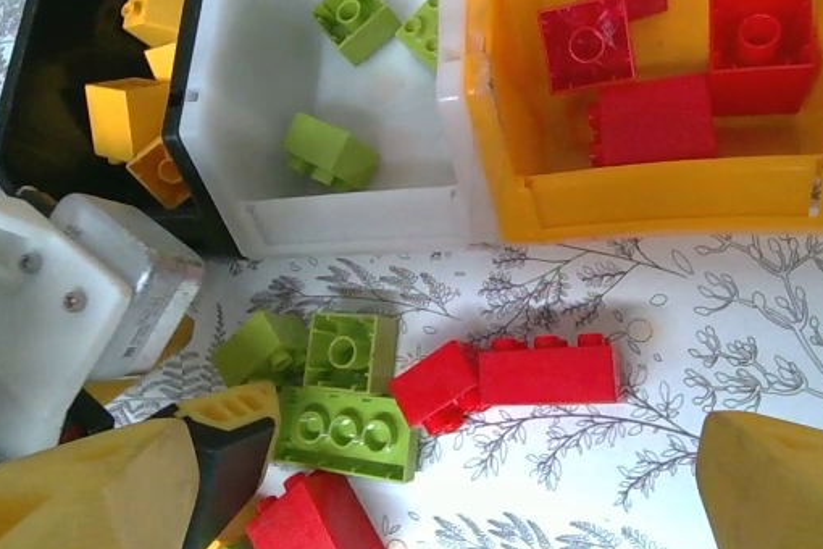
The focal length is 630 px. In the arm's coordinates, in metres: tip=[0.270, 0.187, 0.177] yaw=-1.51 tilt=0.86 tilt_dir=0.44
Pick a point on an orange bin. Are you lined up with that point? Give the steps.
Orange bin: at (660, 196)
Going straight down, the gripper lands at: (613, 434)
Gap right in the picture ≈ 0.030 m
Gap up in the picture ≈ 0.076 m
Picture right, in the arm's axes = (cos(yaw), sin(yaw)) = (cos(-1.51), sin(-1.51)) = (0.061, -0.998)
Picture up, in the arm's axes = (-sin(yaw), cos(yaw)) = (0.998, 0.061)
Move = gap right · picture right + gap up · picture up = 0.030 · (0.061, -0.998) + 0.076 · (0.998, 0.061) = (0.078, -0.025) m
New position = tip + move = (0.270, 0.187) + (0.078, -0.025) = (0.348, 0.162) m
Distance to move = √(0.078² + (-0.025)²) = 0.082 m
Lined up (within 0.02 m)? 0.082 ≥ 0.02, so no
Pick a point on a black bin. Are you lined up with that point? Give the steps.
Black bin: at (71, 12)
Going straight down, the gripper lands at: (613, 434)
Gap right in the picture ≈ -0.249 m
Gap up in the picture ≈ 0.215 m
Picture right, in the arm's axes = (cos(yaw), sin(yaw)) = (cos(-1.51), sin(-1.51)) = (0.061, -0.998)
Picture up, in the arm's axes = (-sin(yaw), cos(yaw)) = (0.998, 0.061)
Move = gap right · picture right + gap up · picture up = -0.249 · (0.061, -0.998) + 0.215 · (0.998, 0.061) = (0.199, 0.262) m
New position = tip + move = (0.270, 0.187) + (0.199, 0.262) = (0.469, 0.449) m
Distance to move = √(0.199² + 0.262²) = 0.329 m
Lined up (within 0.02 m)? 0.329 ≥ 0.02, so no
